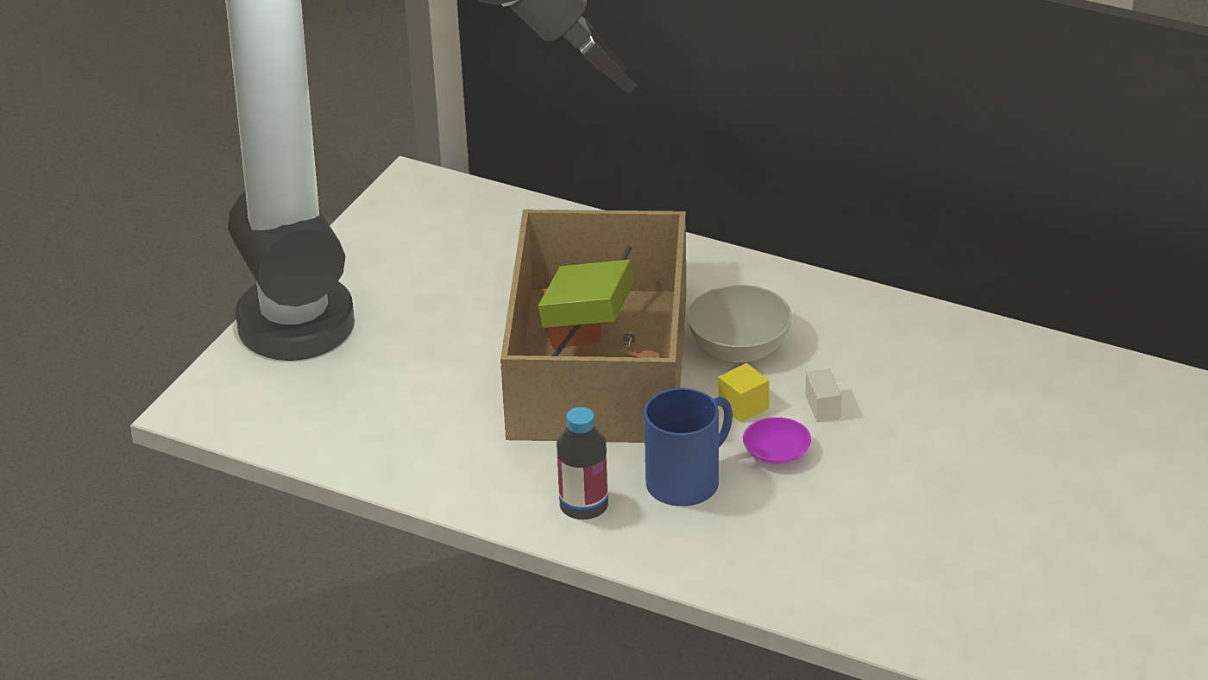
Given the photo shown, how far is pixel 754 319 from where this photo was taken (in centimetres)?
333.5

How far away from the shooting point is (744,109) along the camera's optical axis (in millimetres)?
3605

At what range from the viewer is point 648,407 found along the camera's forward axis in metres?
3.06

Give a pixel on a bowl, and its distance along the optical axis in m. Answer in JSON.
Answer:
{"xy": [739, 322], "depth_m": 3.338}

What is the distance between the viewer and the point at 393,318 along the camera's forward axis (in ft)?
11.08

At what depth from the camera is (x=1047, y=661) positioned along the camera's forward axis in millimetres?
2868

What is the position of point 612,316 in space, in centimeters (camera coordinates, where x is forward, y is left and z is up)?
(318.4, -1.0, 2.8)

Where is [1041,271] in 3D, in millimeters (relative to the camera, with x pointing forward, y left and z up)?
(3530, -566, 89)

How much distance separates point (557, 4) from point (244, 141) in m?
0.41

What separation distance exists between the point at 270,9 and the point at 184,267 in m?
1.98

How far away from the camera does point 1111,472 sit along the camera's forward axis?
122.34 inches

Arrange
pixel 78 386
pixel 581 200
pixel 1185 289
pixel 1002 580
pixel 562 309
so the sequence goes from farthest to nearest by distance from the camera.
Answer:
pixel 78 386, pixel 581 200, pixel 1185 289, pixel 562 309, pixel 1002 580

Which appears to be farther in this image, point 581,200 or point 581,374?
point 581,200

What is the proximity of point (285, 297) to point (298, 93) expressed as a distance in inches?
10.46

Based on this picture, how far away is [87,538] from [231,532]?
23.2 cm

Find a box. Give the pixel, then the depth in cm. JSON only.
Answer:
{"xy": [586, 293], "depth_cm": 320.1}

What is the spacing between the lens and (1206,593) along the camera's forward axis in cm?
294.4

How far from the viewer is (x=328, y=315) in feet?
10.92

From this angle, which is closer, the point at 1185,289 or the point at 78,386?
the point at 1185,289
